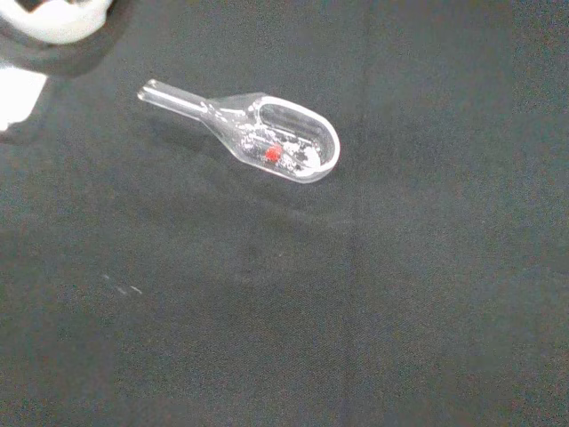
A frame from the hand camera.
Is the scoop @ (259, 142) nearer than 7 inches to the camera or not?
No
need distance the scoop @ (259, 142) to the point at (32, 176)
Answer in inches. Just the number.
4.4
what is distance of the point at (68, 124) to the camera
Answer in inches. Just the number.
11.1
